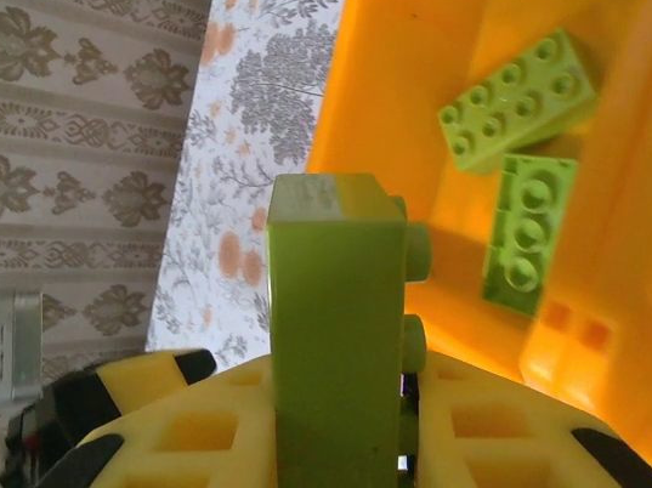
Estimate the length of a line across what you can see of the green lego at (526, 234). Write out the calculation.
Actual span: about 6.3 cm
Opposite edges: (513, 309), (541, 156)
Apparent span = sqrt((541 - 513)^2 + (309 - 156)^2) = 156 px
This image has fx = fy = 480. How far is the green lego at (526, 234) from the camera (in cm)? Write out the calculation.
Distance from the camera = focal length * actual span / apparent span = 480 * 6.3 / 156 = 19.4 cm
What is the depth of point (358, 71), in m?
0.193
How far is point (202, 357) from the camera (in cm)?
28.7
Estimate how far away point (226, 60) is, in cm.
44.6
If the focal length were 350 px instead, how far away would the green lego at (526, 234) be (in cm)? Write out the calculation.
Distance from the camera = focal length * actual span / apparent span = 350 * 6.3 / 156 = 14.1 cm
